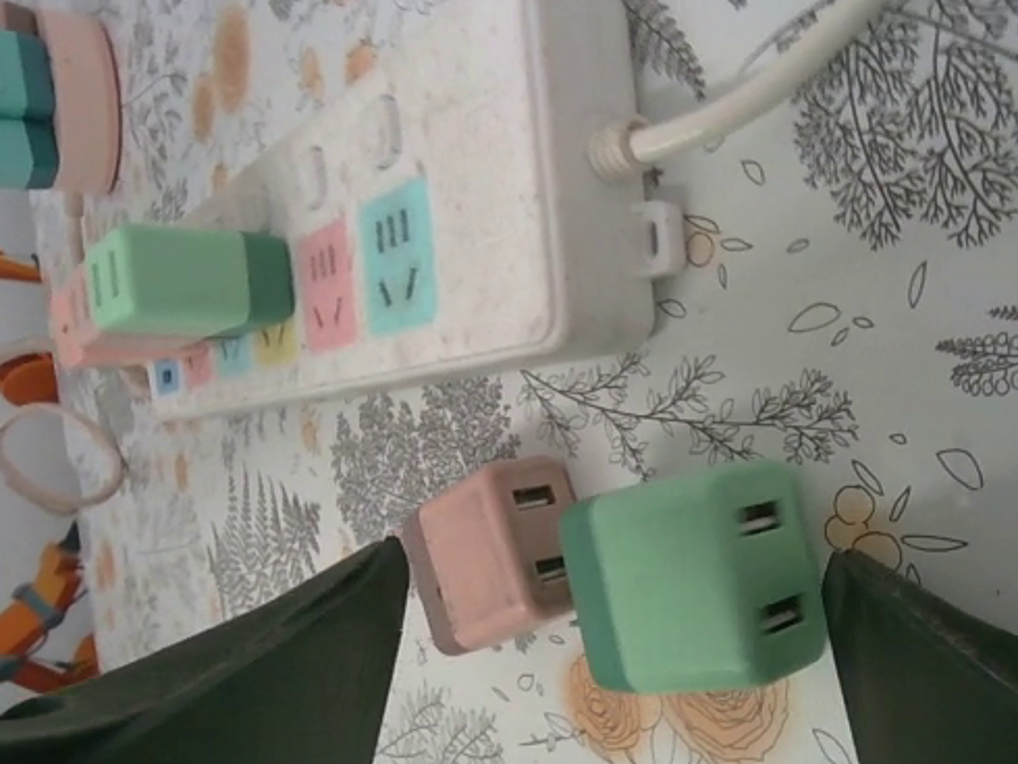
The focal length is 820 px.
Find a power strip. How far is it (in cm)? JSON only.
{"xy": [449, 223], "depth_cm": 18.3}
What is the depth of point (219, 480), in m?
0.41
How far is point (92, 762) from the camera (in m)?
0.06
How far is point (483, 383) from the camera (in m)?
0.23
